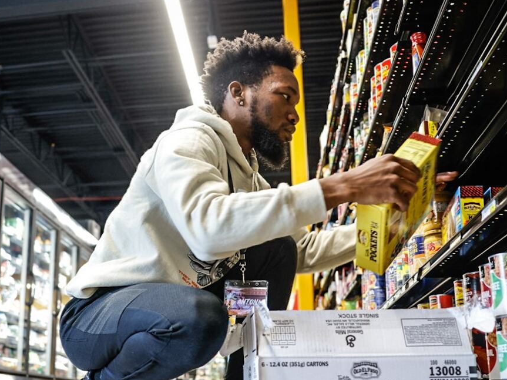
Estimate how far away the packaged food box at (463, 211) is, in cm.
221.5
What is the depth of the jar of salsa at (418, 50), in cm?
251.2
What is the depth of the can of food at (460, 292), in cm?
227.7
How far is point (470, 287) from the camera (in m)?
2.146
